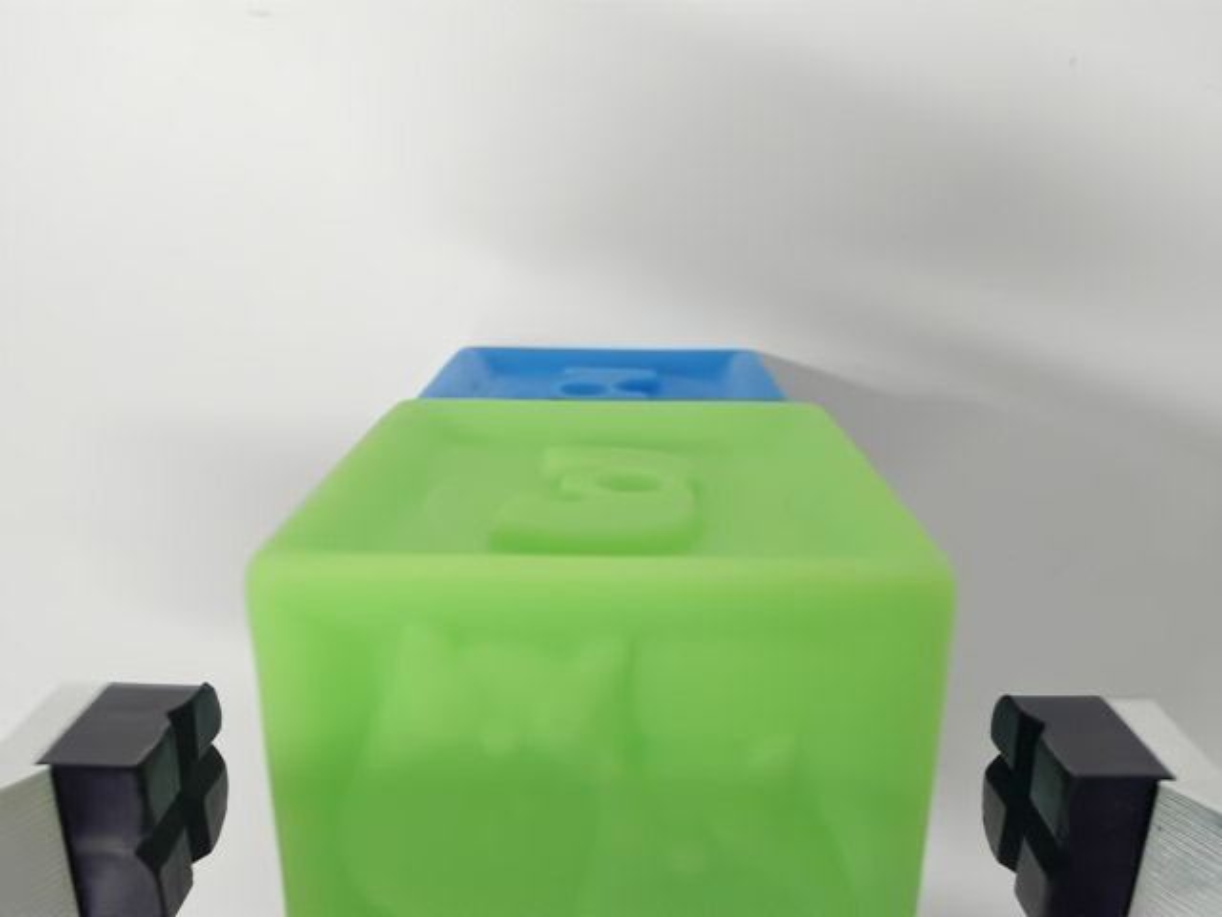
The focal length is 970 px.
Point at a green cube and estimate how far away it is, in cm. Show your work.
Pixel: (604, 660)
Edge pixels: (258, 659), (946, 659)
Apparent span = 946 - 258 = 688 px
Actual span: about 5.3 cm
Depth = focal length * actual span / apparent span = 970 * 5.3 / 688 = 7.5 cm
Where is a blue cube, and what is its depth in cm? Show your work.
Pixel: (537, 373)
Edge pixels: (438, 372), (772, 376)
Apparent span = sqrt((772 - 438)^2 + (376 - 372)^2) = 334 px
Actual span: about 5.4 cm
Depth = focal length * actual span / apparent span = 970 * 5.4 / 334 = 15.7 cm
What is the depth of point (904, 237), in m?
0.165
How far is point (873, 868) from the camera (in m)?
0.081
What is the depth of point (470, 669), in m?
0.075
